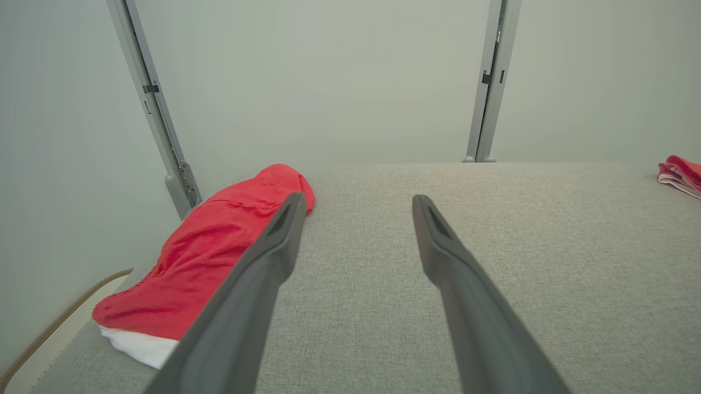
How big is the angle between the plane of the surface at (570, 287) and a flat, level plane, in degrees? ~0 degrees.
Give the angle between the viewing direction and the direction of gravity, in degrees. ~56 degrees.
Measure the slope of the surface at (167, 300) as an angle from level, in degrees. ~33 degrees.
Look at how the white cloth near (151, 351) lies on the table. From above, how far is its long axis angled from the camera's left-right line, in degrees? ~9 degrees.
